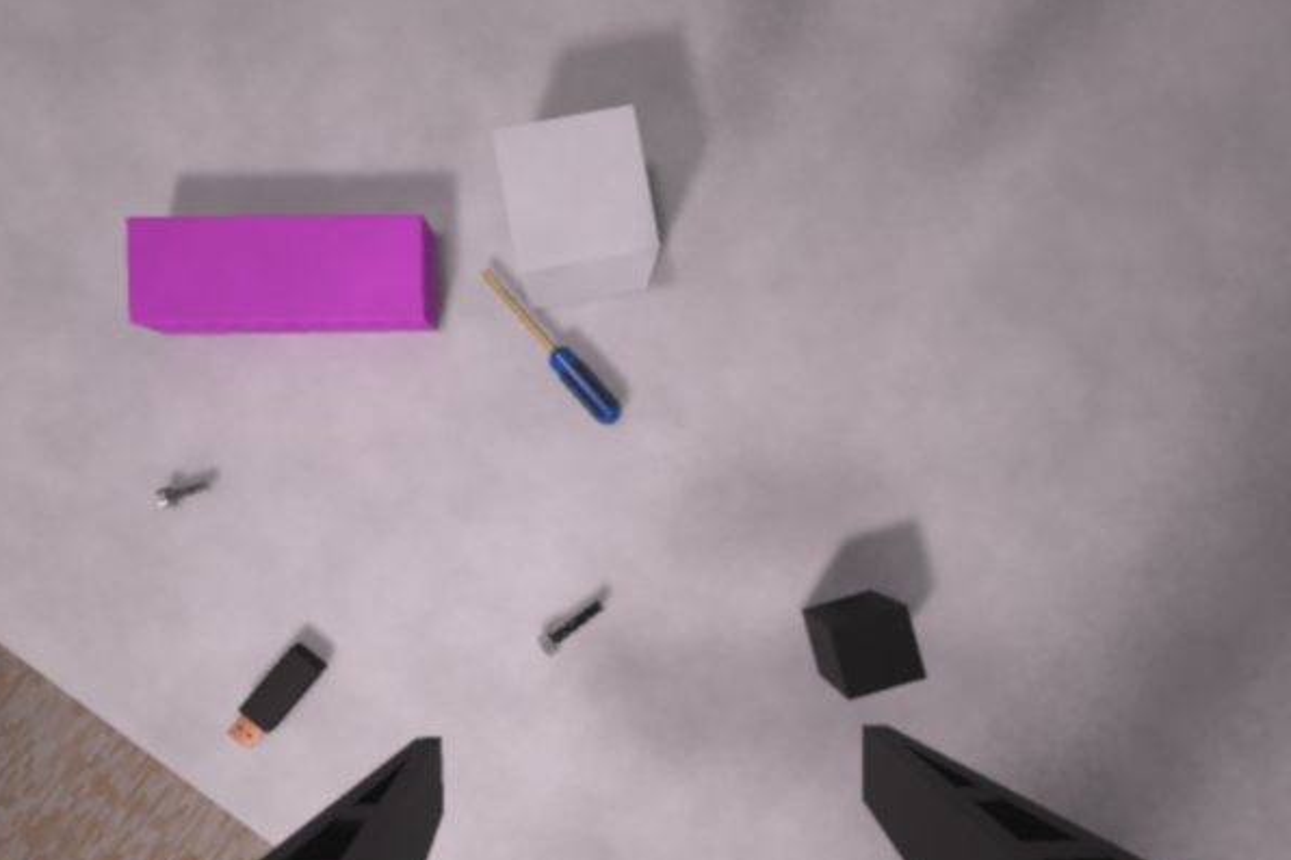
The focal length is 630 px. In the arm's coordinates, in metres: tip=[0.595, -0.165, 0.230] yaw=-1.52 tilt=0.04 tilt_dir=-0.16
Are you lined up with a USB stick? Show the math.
USB stick: at (278, 694)
Spot straight below the gripper: (614, 595)
Gap right in the picture ≈ -0.146 m
Gap up in the picture ≈ -0.037 m
Picture right, in the arm's axes = (cos(yaw), sin(yaw)) = (cos(-1.52), sin(-1.52)) = (0.051, -0.999)
Picture up, in the arm's axes = (-sin(yaw), cos(yaw)) = (0.999, 0.051)
Move = gap right × picture right + gap up × picture up = -0.146 × (0.051, -0.999) + (-0.037) × (0.999, 0.051) = (-0.044, 0.144) m
New position = tip + move = (0.595, -0.165) + (-0.044, 0.144) = (0.551, -0.021) m
Length of the move = √((-0.044)² + 0.144²) = 0.151 m
Lined up (within 0.02 m)? 0.151 ≥ 0.02, so no
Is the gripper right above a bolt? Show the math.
Bolt: at (568, 629)
Spot straight below the gripper: (614, 595)
Gap right in the picture ≈ -0.021 m
Gap up in the picture ≈ -0.013 m
Picture right, in the arm's axes = (cos(yaw), sin(yaw)) = (cos(-1.52), sin(-1.52)) = (0.051, -0.999)
Picture up, in the arm's axes = (-sin(yaw), cos(yaw)) = (0.999, 0.051)
Move = gap right × picture right + gap up × picture up = -0.021 × (0.051, -0.999) + (-0.013) × (0.999, 0.051) = (-0.014, 0.020) m
New position = tip + move = (0.595, -0.165) + (-0.014, 0.020) = (0.581, -0.145) m
Length of the move = √((-0.014)² + 0.020²) = 0.024 m
Lined up (within 0.02 m)? 0.024 ≥ 0.02, so no
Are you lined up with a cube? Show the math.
Cube: at (577, 206)
Spot straight below the gripper: (614, 595)
Gap right in the picture ≈ -0.011 m
Gap up in the picture ≈ 0.153 m
Picture right, in the arm's axes = (cos(yaw), sin(yaw)) = (cos(-1.52), sin(-1.52)) = (0.051, -0.999)
Picture up, in the arm's axes = (-sin(yaw), cos(yaw)) = (0.999, 0.051)
Move = gap right × picture right + gap up × picture up = -0.011 × (0.051, -0.999) + 0.153 × (0.999, 0.051) = (0.152, 0.019) m
New position = tip + move = (0.595, -0.165) + (0.152, 0.019) = (0.747, -0.146) m
Length of the move = √(0.152² + 0.019²) = 0.153 m
Lined up (within 0.02 m)? 0.153 ≥ 0.02, so no
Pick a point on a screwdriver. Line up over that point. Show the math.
Screwdriver: at (568, 367)
Spot straight below the gripper: (614, 595)
Gap right in the picture ≈ -0.017 m
Gap up in the picture ≈ 0.101 m
Picture right, in the arm's axes = (cos(yaw), sin(yaw)) = (cos(-1.52), sin(-1.52)) = (0.051, -0.999)
Picture up, in the arm's axes = (-sin(yaw), cos(yaw)) = (0.999, 0.051)
Move = gap right × picture right + gap up × picture up = -0.017 × (0.051, -0.999) + 0.101 × (0.999, 0.051) = (0.100, 0.022) m
New position = tip + move = (0.595, -0.165) + (0.100, 0.022) = (0.695, -0.143) m
Length of the move = √(0.100² + 0.022²) = 0.102 m
Lined up to begin with (within 0.02 m)? 0.102 ≥ 0.02, so no
